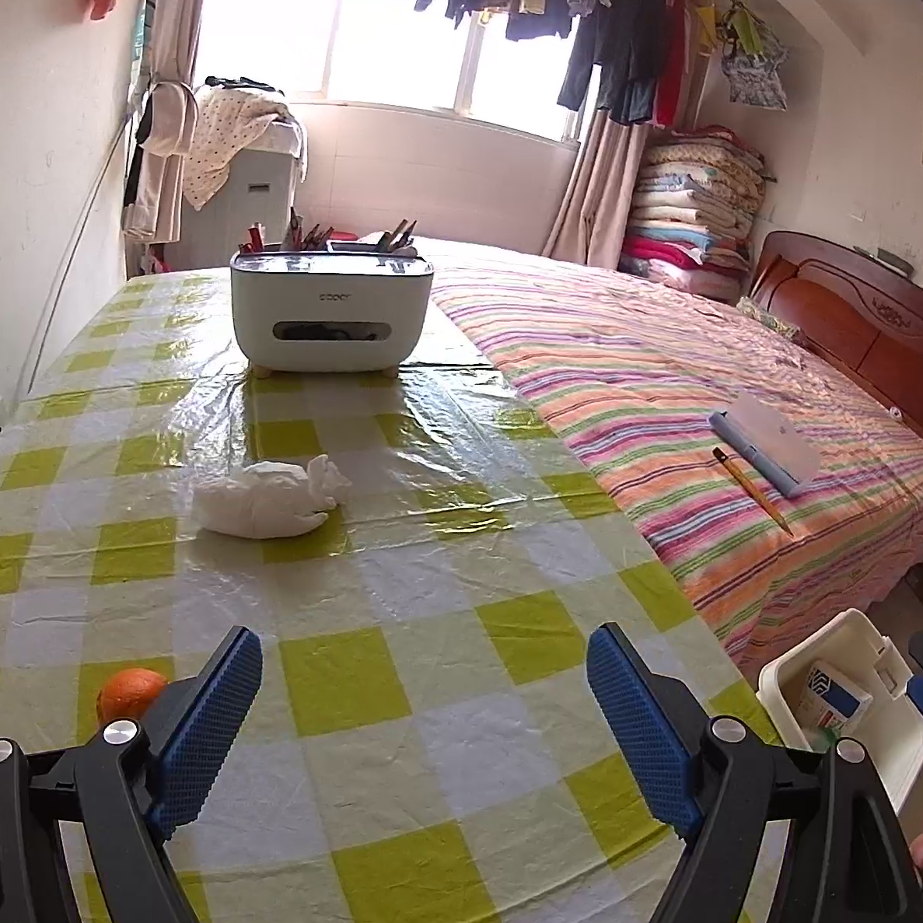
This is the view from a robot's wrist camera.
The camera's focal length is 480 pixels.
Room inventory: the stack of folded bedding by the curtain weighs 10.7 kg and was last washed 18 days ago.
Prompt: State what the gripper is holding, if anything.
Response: Nothing; its jaws are open

Prompt: For this image, determine the depth of the crumpled white tissue at (263,506). I need it in metres. Tell me briefly.
Response: Depth: 0.278 metres.

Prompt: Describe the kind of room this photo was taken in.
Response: It is a bedroom with a bed beside a covered table.

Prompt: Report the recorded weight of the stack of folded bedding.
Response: The stack of folded bedding weighs 10.7 kg.

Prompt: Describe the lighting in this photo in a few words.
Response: Bright daylight, with overexposed windows

